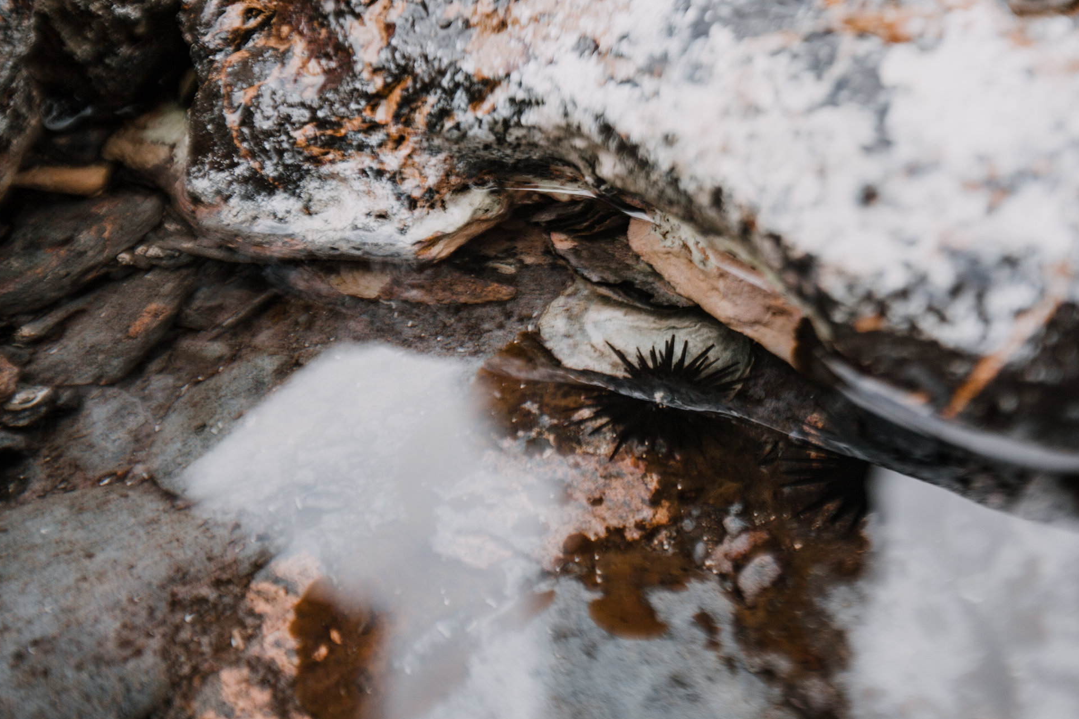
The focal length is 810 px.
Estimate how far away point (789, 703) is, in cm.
30.6
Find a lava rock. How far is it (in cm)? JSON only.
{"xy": [58, 251], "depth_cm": 38.4}
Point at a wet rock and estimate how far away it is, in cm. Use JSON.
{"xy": [631, 332], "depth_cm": 37.5}
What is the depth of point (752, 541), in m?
0.339
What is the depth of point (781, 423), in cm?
35.1
